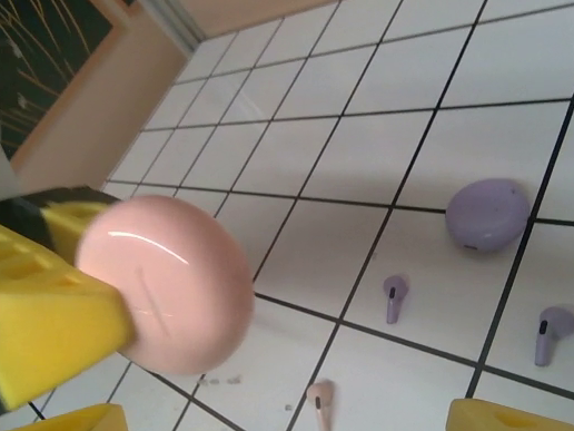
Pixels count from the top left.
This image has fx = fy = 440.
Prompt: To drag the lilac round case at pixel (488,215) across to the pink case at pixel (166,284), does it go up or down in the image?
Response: down

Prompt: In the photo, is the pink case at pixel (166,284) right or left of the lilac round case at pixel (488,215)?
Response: left

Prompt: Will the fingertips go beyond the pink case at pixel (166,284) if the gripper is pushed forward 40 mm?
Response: yes

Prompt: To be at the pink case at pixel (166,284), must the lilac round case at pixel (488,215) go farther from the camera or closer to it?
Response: closer

